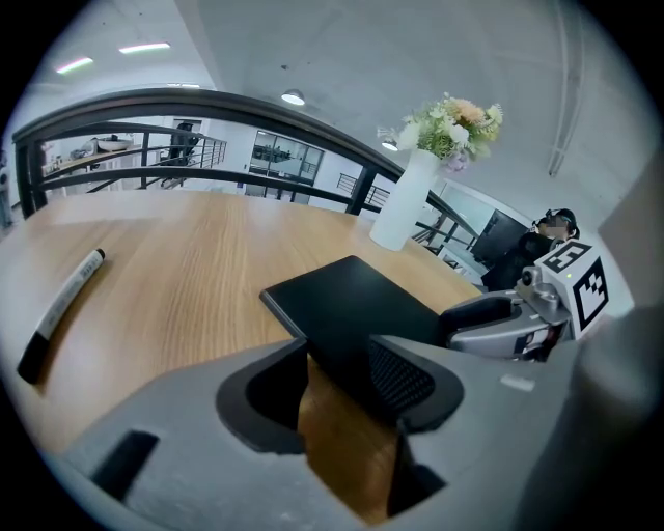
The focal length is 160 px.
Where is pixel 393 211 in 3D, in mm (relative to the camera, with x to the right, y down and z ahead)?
(131, -119, 340)

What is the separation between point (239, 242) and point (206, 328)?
128 mm

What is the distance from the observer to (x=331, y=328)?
0.12 metres

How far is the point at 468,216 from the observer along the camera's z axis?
367.3 cm

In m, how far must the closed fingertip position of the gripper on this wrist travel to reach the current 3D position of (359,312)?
0.03

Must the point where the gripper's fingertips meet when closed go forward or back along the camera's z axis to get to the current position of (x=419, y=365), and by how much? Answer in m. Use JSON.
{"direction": "back", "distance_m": 0.057}

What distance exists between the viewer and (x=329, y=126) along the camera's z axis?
42.3 cm

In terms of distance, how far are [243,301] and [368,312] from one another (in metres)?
0.11

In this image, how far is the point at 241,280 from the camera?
0.14 metres

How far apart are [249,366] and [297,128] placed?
572 millimetres

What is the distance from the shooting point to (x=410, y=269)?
319mm

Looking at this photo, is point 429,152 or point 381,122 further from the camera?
point 381,122

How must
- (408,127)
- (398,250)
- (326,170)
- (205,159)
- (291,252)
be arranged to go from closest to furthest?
(291,252)
(408,127)
(398,250)
(205,159)
(326,170)

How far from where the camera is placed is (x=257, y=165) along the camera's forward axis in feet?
17.00

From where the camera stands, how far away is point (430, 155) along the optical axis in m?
0.26

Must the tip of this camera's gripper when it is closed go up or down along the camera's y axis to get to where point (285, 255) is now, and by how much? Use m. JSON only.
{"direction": "up", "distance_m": 0.062}

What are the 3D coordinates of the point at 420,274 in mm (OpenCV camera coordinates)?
(180, 26, 314)

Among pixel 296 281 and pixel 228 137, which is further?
pixel 228 137

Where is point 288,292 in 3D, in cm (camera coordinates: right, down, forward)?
(-4.0, 2.6, 12.7)

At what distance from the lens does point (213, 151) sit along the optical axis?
121.90 inches

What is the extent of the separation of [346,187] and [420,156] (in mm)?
6906

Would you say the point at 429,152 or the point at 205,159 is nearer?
the point at 429,152

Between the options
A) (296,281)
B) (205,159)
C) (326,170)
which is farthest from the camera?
(326,170)

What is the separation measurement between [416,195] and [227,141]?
668.5cm

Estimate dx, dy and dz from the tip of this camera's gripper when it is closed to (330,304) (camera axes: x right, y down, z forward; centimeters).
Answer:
(-1.4, -1.8, 1.9)

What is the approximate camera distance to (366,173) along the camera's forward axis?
2.005ft

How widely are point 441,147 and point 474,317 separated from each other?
1.032 ft
